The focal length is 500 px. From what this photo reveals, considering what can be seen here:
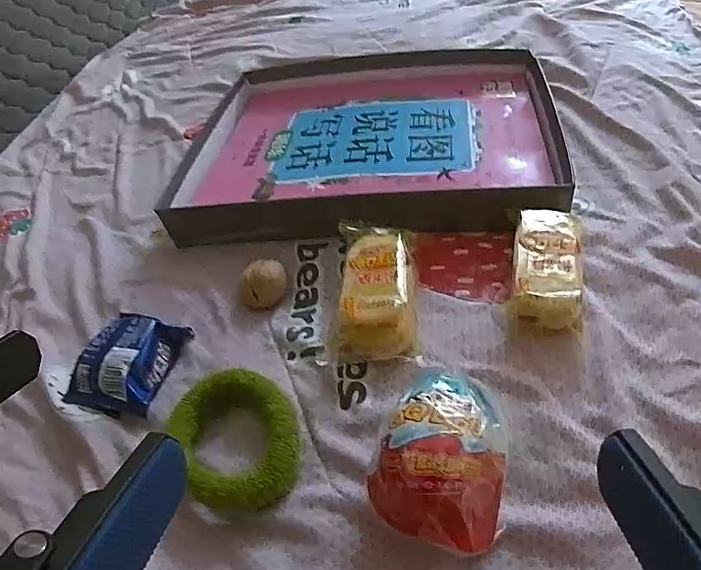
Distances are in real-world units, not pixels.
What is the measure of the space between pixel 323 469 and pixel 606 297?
18.5cm

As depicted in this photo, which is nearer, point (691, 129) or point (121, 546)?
point (121, 546)

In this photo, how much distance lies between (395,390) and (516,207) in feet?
0.48

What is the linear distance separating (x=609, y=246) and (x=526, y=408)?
136mm

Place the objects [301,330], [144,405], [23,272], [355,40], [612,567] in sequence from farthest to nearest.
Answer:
[355,40], [23,272], [301,330], [144,405], [612,567]

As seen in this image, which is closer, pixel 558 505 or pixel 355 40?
pixel 558 505

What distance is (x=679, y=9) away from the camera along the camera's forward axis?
1.733ft

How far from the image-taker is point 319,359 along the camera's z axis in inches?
10.68

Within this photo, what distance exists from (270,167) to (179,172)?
0.08 m

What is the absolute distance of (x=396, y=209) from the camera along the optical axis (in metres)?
0.32

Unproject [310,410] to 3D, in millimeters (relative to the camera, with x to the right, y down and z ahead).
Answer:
(-21, 64, 248)

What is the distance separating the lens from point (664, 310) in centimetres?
24.3

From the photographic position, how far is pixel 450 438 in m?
0.17

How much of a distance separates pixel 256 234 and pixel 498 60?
0.981ft

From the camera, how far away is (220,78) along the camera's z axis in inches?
22.18

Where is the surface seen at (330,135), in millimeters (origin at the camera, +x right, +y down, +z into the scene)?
(-19, -134, 431)

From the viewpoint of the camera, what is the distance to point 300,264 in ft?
1.11

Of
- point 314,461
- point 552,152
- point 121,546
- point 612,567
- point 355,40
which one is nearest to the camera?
point 121,546

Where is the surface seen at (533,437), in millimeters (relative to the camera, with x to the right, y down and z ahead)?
(83, 70, 210)

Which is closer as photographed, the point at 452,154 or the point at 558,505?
the point at 558,505

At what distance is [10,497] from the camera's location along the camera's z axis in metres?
0.23

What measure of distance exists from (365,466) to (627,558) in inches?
4.97

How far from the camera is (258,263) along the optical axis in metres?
0.32
